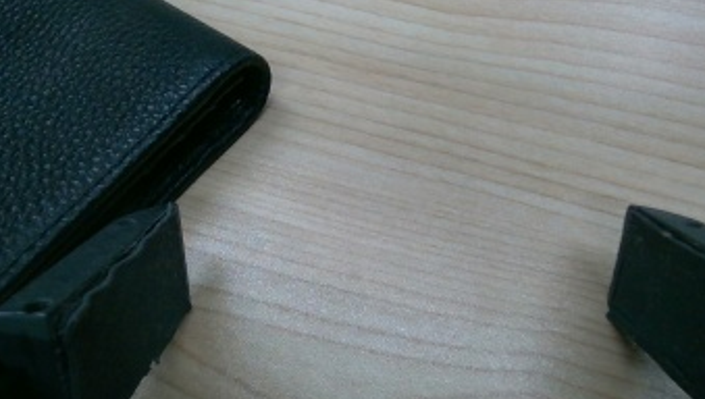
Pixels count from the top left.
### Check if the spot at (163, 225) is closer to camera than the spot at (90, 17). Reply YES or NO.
YES

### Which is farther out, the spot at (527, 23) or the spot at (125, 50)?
the spot at (527, 23)

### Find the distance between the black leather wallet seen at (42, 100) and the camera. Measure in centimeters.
about 9.8 centimeters

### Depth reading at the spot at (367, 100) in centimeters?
about 12.0 centimeters

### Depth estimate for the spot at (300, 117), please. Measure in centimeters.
about 11.8 centimeters

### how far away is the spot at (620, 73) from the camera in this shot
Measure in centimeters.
about 12.3 centimeters

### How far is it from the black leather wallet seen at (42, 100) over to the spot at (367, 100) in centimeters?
about 7.5 centimeters

